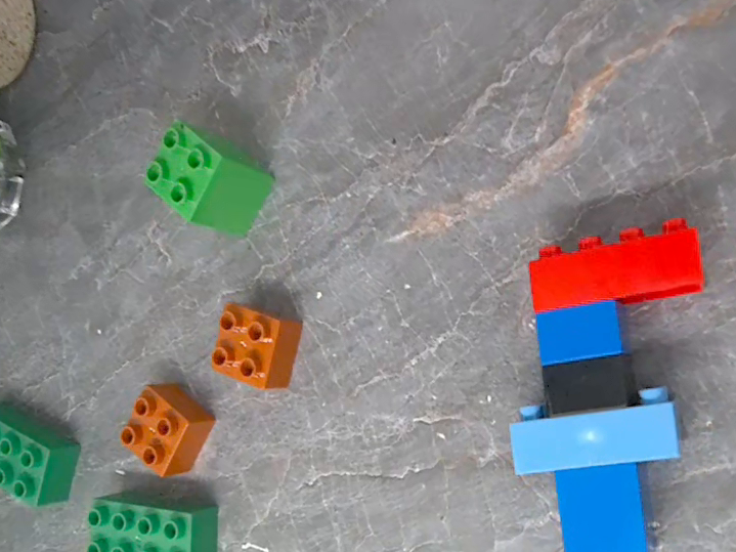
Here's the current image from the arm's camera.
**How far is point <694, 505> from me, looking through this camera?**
Somewhere near 0.250 m.

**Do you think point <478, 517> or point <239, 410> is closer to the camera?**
The nearer one is point <478, 517>.

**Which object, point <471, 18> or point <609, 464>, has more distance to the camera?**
That's point <471, 18>.

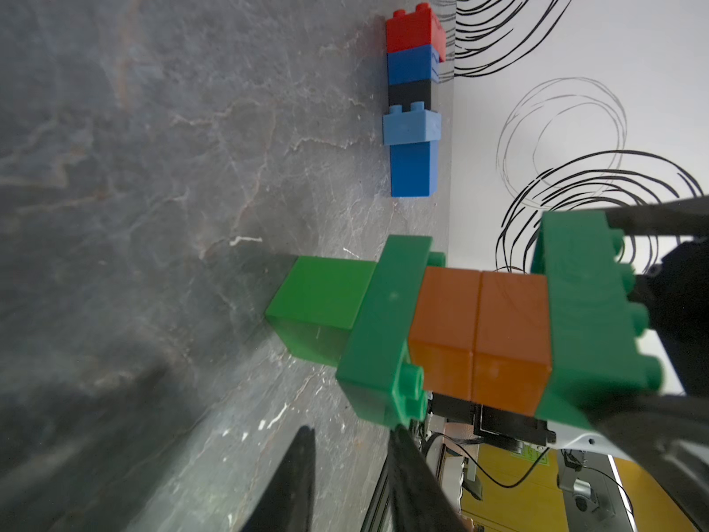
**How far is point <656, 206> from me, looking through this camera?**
Somewhere near 0.110 m.

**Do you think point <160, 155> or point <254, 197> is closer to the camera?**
The nearer one is point <160, 155>.

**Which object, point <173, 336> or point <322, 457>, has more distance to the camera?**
That's point <322, 457>.

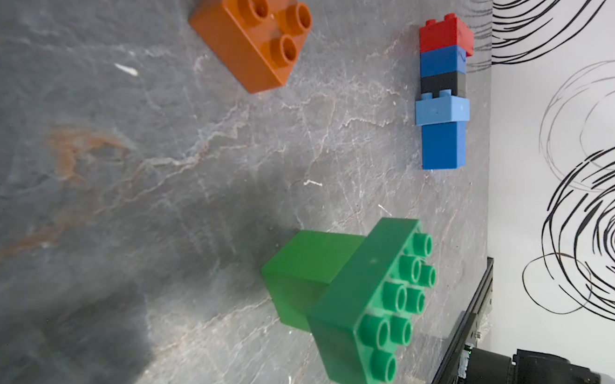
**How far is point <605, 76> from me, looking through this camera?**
Somewhere near 0.496 m.

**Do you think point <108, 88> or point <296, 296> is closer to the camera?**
The nearer one is point <108, 88>.

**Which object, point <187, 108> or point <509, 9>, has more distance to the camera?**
That's point <509, 9>.

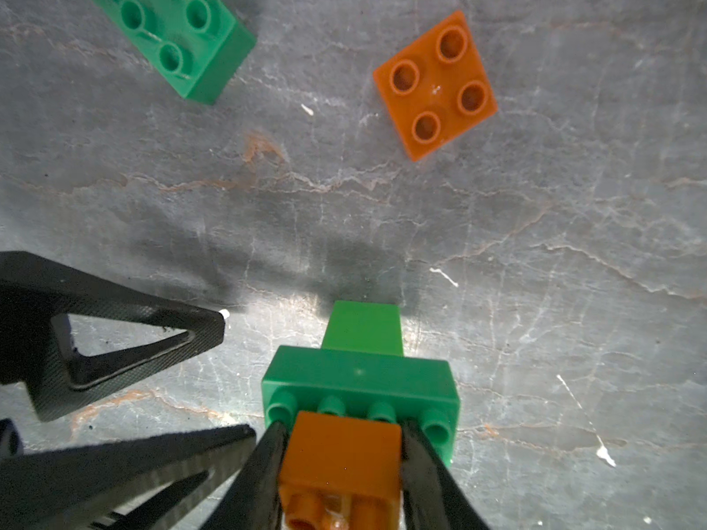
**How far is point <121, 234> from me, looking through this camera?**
Somewhere near 0.145 m.

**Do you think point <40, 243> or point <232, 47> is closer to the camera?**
The nearer one is point <232, 47>.

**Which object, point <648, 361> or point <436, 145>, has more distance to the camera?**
That's point <648, 361>.

